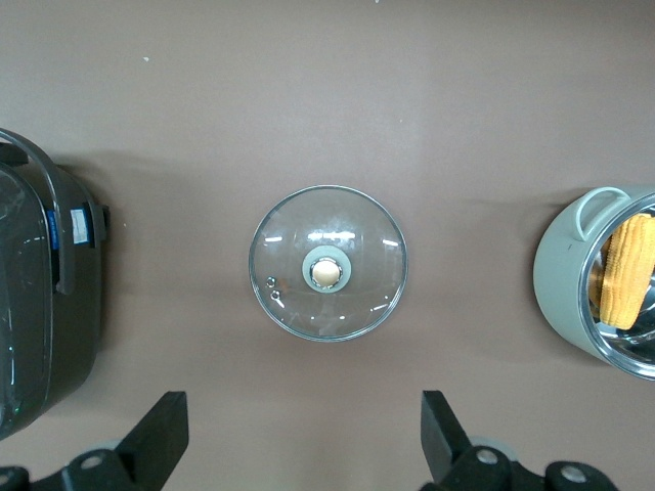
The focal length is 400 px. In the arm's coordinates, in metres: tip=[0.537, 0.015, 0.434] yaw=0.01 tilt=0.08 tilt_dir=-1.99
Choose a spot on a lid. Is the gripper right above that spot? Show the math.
Lid: at (329, 251)
Where the gripper would land: (333, 245)
Offset right in the image ≈ -0.006 m
Offset up in the image ≈ -0.006 m
Image right, in the arm's axes = (cos(yaw), sin(yaw)) = (cos(0.01), sin(0.01)) = (1.000, 0.010)
Image up, in the arm's axes = (-sin(yaw), cos(yaw)) = (-0.010, 1.000)
Move = offset right × image right + offset up × image up = -0.006 × (1.000, 0.010) + (-0.006) × (-0.010, 1.000) = (-0.006, -0.006) m
Goal = tip + move = (0.537, 0.015) + (-0.006, -0.006) = (0.531, 0.009) m
Distance to move = √((-0.006)² + (-0.006)²) = 0.008 m
Lined up (within 0.02 m)? 0.008 < 0.02, so yes
